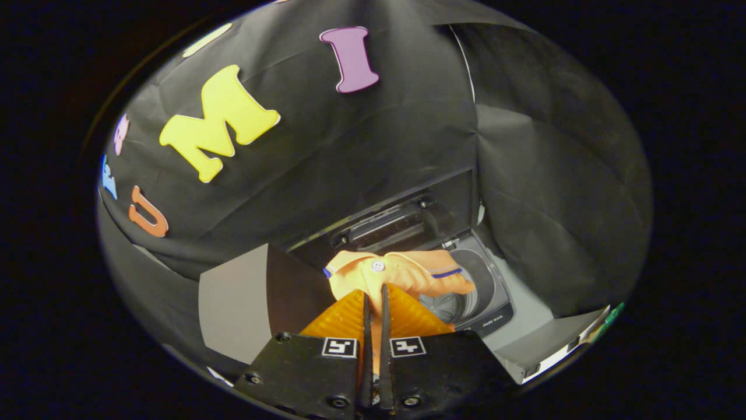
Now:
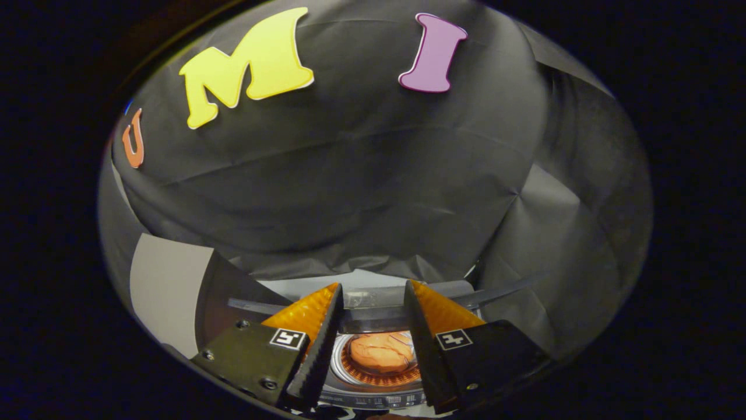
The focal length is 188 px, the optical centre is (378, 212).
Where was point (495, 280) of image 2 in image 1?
[498, 211]
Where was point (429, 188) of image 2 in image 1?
[404, 156]
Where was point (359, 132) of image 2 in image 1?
[331, 137]
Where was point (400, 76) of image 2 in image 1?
[337, 87]
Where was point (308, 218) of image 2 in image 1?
[327, 212]
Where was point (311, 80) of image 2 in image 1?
[279, 117]
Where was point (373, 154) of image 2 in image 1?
[350, 148]
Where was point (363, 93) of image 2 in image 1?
[318, 110]
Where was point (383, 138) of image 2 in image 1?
[350, 134]
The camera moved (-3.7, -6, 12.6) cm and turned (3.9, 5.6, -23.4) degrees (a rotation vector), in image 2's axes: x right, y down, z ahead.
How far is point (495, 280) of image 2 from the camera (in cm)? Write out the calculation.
Same point in image 1: (498, 211)
Lens distortion: too large to triangulate
Depth by eye ≈ 53.3 cm
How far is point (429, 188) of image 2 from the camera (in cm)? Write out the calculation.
Same point in image 1: (404, 156)
Lens distortion: too large to triangulate
Depth by eye ≈ 48.0 cm
